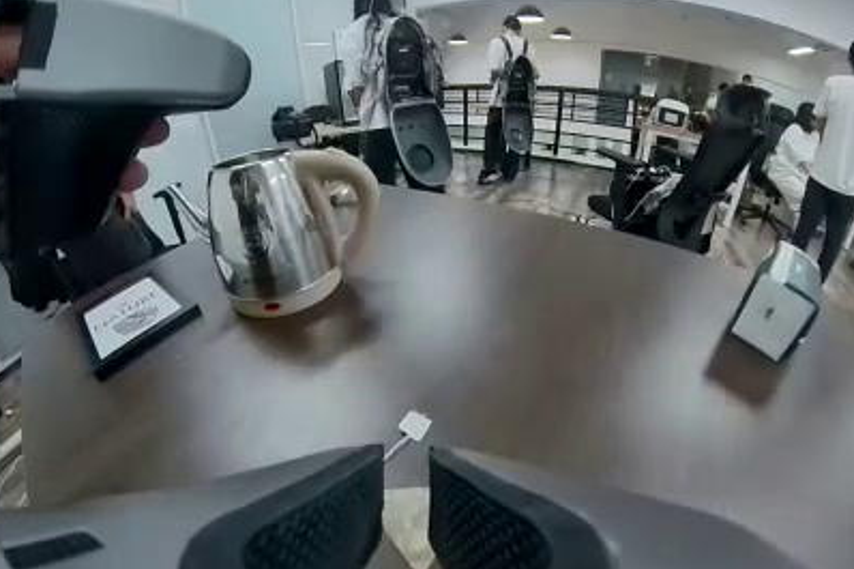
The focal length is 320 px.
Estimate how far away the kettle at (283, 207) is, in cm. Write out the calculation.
Real size ≈ 18.4 cm
Edges: (256, 153), (327, 295)
Size in pixels = √((327 - 256)² + (295 - 153)²) = 159 px
Distance from the camera = focal length · real size / size in pixels = 320 · 18.4 / 159 = 37.0 cm
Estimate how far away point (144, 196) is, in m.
1.987
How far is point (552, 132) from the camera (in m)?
3.878
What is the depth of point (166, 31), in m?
0.069
